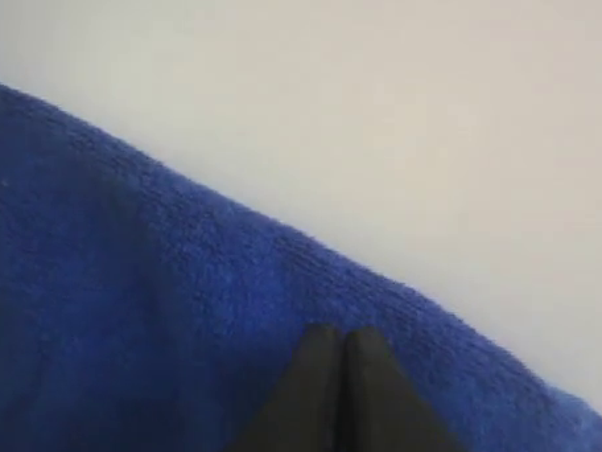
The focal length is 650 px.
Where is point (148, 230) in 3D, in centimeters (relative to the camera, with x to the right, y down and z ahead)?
(-3.0, 0.1, 13.3)

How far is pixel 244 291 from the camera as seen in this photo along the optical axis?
0.422 ft

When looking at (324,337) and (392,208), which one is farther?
(392,208)

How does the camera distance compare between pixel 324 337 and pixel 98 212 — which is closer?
pixel 324 337

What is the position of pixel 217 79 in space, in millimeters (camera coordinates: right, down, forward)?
(-19, -34, 151)

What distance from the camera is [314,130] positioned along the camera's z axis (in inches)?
5.75

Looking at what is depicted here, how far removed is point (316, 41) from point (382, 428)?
94mm

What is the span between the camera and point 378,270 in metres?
0.14

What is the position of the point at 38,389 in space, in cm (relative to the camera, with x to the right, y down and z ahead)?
(-5.3, 3.3, 13.8)

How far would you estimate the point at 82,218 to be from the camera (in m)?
0.14

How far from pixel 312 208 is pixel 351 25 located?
4.3cm

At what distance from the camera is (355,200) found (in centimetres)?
14.3

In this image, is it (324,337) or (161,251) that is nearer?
(324,337)

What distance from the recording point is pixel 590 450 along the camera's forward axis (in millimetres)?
120

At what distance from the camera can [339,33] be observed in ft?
0.48

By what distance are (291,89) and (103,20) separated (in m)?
0.05

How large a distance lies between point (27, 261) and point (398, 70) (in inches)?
3.50

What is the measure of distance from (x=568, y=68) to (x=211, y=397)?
0.332 feet

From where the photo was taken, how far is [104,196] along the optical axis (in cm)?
13.7

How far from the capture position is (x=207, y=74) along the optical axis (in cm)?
15.2

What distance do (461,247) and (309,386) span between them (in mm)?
59
